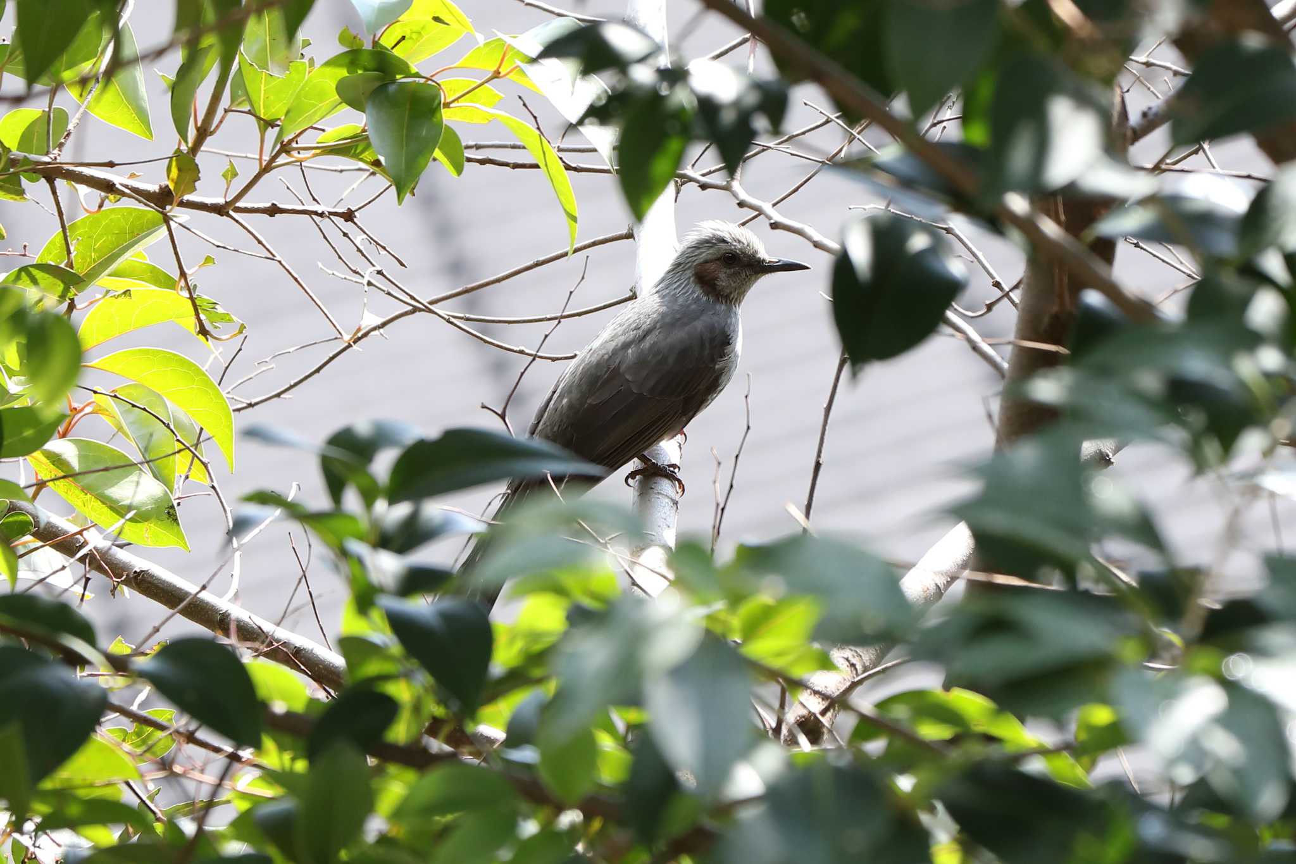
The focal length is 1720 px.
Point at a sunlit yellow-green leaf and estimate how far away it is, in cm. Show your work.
Position in the image: (111, 490)
Endpoints: (43, 447), (188, 544)
Size in pixels = sqrt((188 - 43)^2 + (544 - 447)^2) = 174 px
True size: about 10.7 cm
Distance = focal length * true size / size in pixels = 1720 * 10.7 / 174 = 105.8 cm
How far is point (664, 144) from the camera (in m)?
0.656
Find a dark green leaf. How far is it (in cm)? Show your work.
Position in the image: (1032, 647)
Endpoints: (915, 652), (1141, 631)
Size in pixels = sqrt((1141 - 915)^2 + (652 - 631)^2) = 227 px
True size: about 7.3 cm
Distance = focal length * true size / size in pixels = 1720 * 7.3 / 227 = 55.3 cm
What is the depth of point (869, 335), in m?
0.643
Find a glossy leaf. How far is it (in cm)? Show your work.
Position in the image: (478, 463)
Endpoints: (393, 470), (600, 468)
Size in pixels = sqrt((600 - 393)^2 + (470 - 468)^2) = 207 px
True size: about 7.5 cm
Distance = focal length * true size / size in pixels = 1720 * 7.5 / 207 = 62.3 cm
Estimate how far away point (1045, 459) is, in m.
0.547
